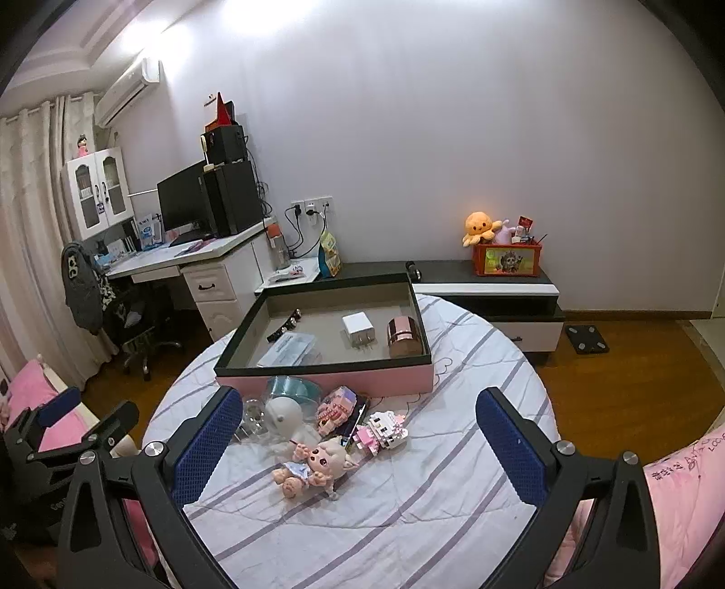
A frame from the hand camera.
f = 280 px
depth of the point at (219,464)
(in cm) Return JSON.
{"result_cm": 26.2}

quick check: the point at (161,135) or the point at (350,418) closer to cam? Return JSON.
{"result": "point at (350,418)"}

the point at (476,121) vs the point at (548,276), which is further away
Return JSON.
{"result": "point at (548,276)"}

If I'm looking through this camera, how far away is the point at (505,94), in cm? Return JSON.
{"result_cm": 91.8}

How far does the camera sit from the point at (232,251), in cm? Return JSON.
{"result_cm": 121.0}

